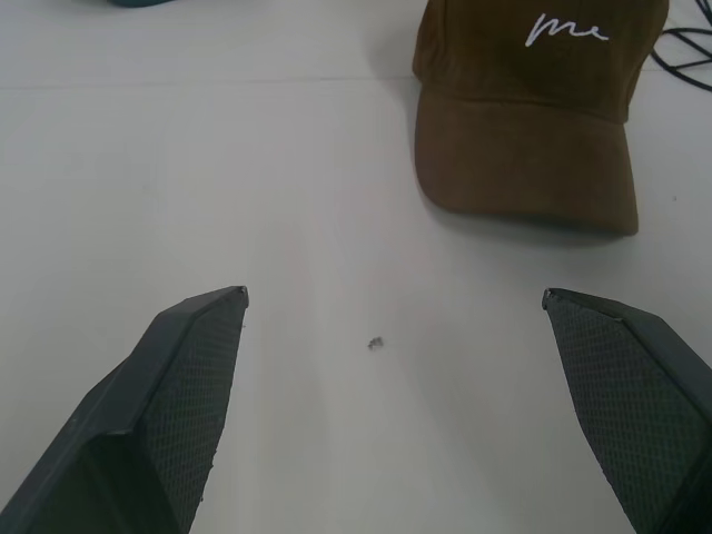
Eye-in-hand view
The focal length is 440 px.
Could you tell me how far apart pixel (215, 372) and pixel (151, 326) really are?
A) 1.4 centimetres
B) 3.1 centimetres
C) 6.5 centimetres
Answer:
A) 1.4 centimetres
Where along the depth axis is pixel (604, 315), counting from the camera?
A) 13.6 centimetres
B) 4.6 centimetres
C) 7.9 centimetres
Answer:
C) 7.9 centimetres
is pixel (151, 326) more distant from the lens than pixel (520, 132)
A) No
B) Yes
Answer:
A) No
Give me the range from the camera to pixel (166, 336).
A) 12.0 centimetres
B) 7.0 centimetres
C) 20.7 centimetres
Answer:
B) 7.0 centimetres
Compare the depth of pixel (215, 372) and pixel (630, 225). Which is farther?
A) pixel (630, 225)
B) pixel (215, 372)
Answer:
A) pixel (630, 225)
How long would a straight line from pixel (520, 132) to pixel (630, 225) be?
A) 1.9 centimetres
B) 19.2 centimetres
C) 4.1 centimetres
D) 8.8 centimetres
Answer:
D) 8.8 centimetres
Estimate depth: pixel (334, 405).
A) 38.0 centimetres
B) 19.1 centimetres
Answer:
B) 19.1 centimetres
